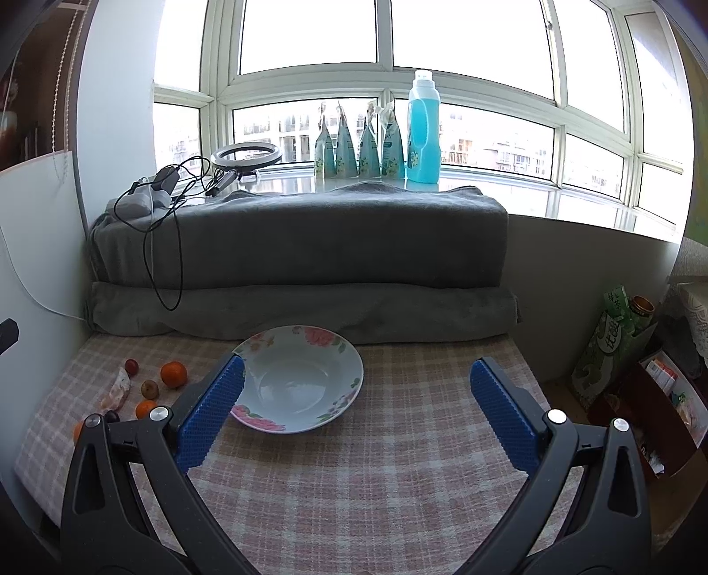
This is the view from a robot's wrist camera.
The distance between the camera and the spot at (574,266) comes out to 410mm.
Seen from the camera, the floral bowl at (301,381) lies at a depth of 329mm.
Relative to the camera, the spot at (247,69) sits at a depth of 842mm.
